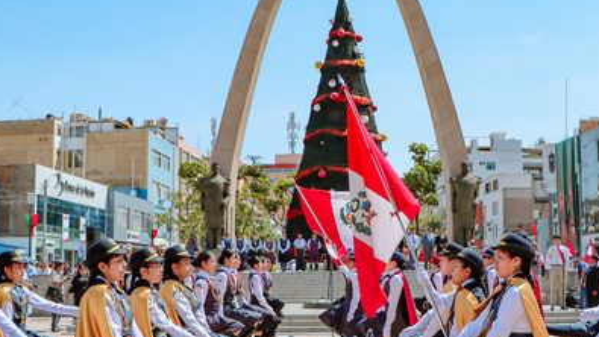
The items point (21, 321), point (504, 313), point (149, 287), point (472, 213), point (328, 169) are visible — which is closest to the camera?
point (504, 313)

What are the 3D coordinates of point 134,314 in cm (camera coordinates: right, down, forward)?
(-135, 120, 639)

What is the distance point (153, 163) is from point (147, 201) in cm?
401

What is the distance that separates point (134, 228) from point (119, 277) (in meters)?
59.8

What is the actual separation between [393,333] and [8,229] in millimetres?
43961

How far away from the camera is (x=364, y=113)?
31.1 m

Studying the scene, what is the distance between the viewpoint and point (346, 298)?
38.8 ft

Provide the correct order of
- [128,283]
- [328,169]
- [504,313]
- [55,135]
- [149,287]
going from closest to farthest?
[504,313], [149,287], [128,283], [328,169], [55,135]

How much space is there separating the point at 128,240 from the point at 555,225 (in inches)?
1413

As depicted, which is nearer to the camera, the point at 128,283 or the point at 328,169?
the point at 128,283

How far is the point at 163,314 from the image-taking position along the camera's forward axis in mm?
6316

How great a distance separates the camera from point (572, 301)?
20.8 m

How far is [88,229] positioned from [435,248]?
36.8 feet

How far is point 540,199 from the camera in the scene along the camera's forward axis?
2849 inches

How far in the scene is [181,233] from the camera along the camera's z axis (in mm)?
60734

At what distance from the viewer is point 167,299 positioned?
7.55m

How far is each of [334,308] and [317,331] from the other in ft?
21.4

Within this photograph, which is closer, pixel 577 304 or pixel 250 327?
pixel 250 327

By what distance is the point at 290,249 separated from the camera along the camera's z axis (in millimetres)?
29714

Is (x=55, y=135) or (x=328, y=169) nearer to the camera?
(x=328, y=169)

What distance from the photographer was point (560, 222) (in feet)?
211

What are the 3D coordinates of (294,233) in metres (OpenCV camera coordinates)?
(-0.18, 2.60, 31.31)

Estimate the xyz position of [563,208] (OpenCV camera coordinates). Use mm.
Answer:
(22053, 3350, 63928)
